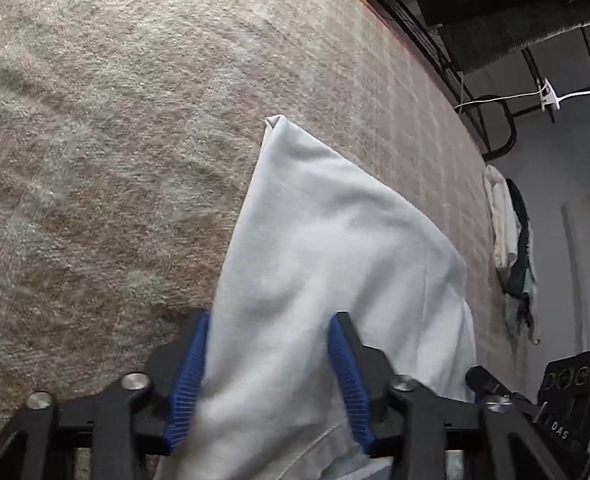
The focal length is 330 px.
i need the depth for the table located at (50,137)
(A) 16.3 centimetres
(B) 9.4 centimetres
(B) 9.4 centimetres
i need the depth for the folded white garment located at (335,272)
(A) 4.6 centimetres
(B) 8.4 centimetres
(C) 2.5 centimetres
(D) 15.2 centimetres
(D) 15.2 centimetres
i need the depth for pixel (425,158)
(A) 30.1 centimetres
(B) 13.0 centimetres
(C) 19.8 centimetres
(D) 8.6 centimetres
(A) 30.1 centimetres
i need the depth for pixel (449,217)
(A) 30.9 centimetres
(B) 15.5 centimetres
(A) 30.9 centimetres
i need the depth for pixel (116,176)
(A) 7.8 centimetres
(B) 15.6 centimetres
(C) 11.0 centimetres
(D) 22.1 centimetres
(C) 11.0 centimetres
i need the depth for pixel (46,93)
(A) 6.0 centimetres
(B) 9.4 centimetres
(B) 9.4 centimetres
